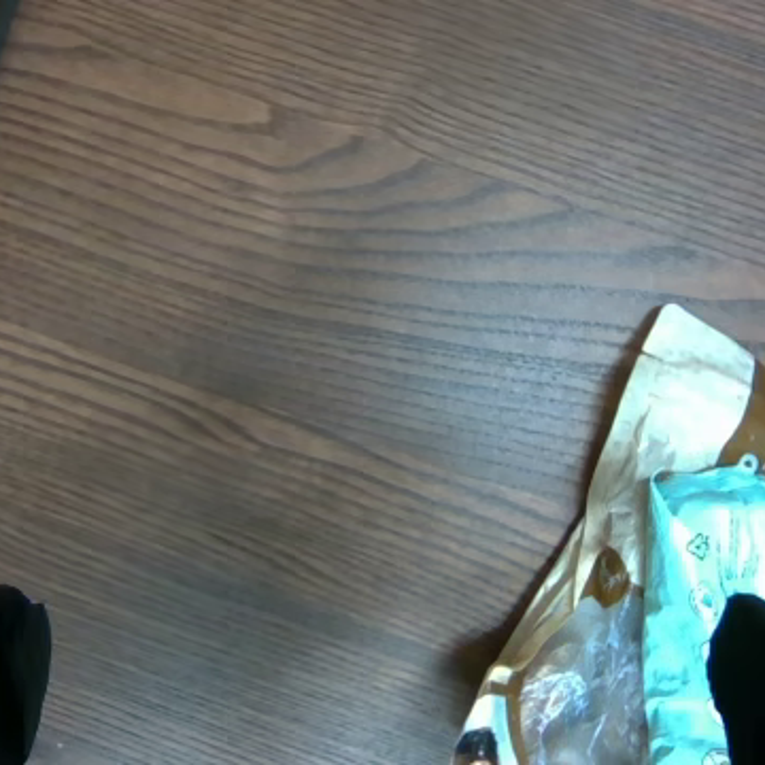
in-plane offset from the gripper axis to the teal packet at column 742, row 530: 13 centimeters right; 8 centimeters down
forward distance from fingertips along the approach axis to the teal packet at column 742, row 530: 12 centimeters
